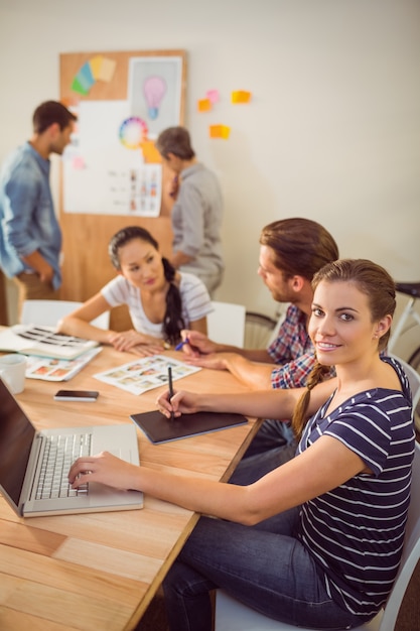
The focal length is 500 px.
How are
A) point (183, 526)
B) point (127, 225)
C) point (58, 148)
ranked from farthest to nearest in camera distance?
point (127, 225) → point (58, 148) → point (183, 526)

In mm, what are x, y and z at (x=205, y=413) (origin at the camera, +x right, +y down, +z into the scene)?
(-11, 268, 1357)

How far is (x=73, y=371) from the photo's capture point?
5.28ft

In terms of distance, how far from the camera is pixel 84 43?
3391 millimetres

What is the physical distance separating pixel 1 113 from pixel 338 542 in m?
3.81

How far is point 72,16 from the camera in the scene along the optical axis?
338cm

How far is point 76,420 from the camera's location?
4.28 feet

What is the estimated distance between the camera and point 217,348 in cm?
187

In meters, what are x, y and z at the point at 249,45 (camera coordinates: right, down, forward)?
(0.24, -1.65, 3.04)

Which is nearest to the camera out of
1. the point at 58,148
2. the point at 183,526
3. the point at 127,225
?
the point at 183,526

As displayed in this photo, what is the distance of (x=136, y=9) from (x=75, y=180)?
1.18 meters

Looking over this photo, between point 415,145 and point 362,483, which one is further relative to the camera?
point 415,145

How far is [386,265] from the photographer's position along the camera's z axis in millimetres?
3053

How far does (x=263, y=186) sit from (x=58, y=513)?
2.65 metres

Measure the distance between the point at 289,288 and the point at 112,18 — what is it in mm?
2689

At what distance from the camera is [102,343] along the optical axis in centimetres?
192

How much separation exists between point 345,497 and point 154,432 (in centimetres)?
48

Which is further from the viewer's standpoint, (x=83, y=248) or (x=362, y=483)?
(x=83, y=248)

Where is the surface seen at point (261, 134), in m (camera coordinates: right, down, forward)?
(0.32, -1.14, 3.14)

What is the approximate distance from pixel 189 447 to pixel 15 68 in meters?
3.48

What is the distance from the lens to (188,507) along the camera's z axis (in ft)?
3.11

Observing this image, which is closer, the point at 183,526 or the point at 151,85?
the point at 183,526

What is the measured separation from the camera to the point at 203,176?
2.90 meters
